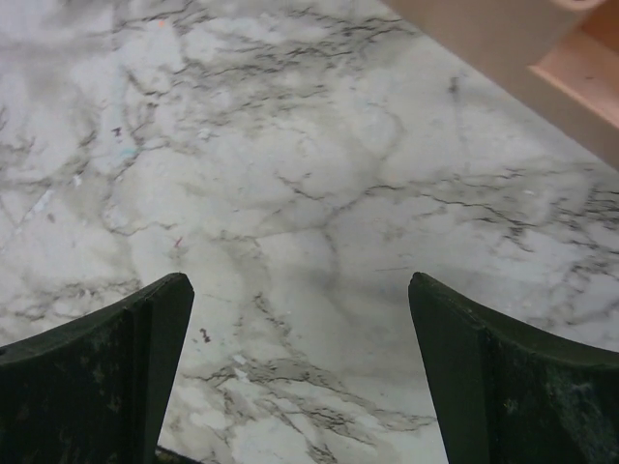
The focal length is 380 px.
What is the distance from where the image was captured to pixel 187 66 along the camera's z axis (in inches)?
8.29

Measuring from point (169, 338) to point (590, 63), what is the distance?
193 mm

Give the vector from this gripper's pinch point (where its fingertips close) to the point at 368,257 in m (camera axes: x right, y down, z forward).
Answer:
(0.035, -0.008, 0.048)

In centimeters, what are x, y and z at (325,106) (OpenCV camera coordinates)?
(0.7, -6.5, 19.1)

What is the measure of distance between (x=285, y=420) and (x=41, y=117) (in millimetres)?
252

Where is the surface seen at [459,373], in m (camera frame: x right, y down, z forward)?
(0.038, 0.036, 0.098)

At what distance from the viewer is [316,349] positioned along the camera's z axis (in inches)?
8.43

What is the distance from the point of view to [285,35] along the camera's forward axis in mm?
192

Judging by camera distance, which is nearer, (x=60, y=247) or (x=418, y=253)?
(x=418, y=253)

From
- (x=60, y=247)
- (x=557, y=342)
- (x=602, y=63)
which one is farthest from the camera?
(x=60, y=247)

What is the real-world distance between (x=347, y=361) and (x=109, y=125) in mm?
201

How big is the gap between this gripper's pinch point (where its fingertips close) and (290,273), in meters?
0.063

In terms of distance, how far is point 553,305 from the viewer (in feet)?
0.571

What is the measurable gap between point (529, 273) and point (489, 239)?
0.024 meters

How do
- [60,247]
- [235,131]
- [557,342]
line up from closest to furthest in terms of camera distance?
1. [557,342]
2. [235,131]
3. [60,247]

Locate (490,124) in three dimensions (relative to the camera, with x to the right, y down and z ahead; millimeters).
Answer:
(81, -50, 170)

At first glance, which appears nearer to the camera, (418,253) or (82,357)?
(82,357)

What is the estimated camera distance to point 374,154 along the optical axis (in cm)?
18.8

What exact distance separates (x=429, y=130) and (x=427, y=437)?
16.0 cm

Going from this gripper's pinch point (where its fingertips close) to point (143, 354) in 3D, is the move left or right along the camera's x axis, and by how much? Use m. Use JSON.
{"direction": "left", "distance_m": 0.042}

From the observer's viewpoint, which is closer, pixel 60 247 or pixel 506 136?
pixel 506 136

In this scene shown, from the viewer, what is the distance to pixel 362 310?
202 millimetres

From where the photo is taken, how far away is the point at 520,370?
0.226 ft

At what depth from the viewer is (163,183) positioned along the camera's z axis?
8.95 inches

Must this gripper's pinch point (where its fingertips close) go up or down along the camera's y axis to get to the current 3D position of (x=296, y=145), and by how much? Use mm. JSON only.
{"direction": "up", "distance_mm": 66}

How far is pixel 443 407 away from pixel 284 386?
0.131 m

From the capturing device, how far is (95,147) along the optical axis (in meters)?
0.239
